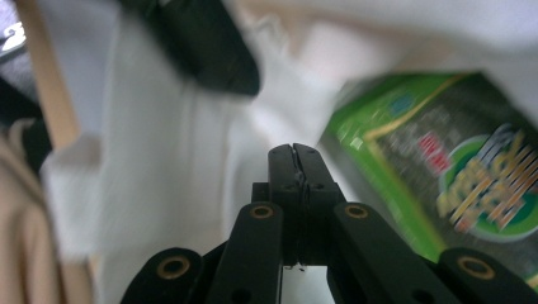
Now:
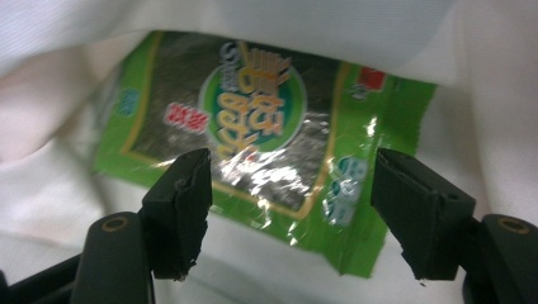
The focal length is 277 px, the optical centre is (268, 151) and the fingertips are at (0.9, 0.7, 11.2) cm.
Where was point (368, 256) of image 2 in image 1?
out of view
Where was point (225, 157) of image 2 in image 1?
[442, 207]
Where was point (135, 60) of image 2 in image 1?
[428, 80]
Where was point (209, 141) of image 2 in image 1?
[438, 185]
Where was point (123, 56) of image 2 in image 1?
[423, 71]
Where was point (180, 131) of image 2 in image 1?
[420, 158]
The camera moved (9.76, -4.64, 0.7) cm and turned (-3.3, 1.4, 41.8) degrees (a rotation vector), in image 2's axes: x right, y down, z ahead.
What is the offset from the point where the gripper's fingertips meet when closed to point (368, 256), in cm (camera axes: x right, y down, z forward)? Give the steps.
In image 1: out of view, so can't triangulate
Depth ≈ 12.5 cm
Right of the camera = (x - centre x) · depth / focal length = (368 - 268) · 12.5 / 277 = 4.5 cm
Down from the camera = (y - centre y) · depth / focal length = (256 - 151) · 12.5 / 277 = 4.7 cm
From the fingertips = (right, down, depth) - fingertips = (4.5, 4.7, 12.5) - (0.9, 0.7, 11.2) = (3.6, 4.0, 1.3) cm
Is that point where the fingertips would close? no
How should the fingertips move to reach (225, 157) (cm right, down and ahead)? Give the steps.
In image 1: (442, 207)
Lens distortion: small
With the camera's turn undone = (442, 207) rotated by (3.3, -1.4, -41.8) degrees = (421, 65)
Shift in x = 421 - 225 = 196 px
Pixels from centre = 421 - 268 = 153 px
Depth = (focal length · move right - pixels from centre · move ahead) / shift = (277 · 9.76 - 153 · 0.7) / 196 = (2703.52 - 107.1) / 196 = 2596.42 / 196 = 13.2 cm
Right of the camera = (x - centre x) · depth / focal length = (225 - 268) · 13.2 / 277 = -2.0 cm
Down from the camera = (y - centre y) · depth / focal length = (157 - 151) · 13.2 / 277 = 0.3 cm
From the fingertips = (right, down, depth) - fingertips = (-2.0, 0.3, 13.2) - (0.9, 0.7, 11.2) = (-2.9, -0.4, 2.0) cm
Is that point where the fingertips would close? no
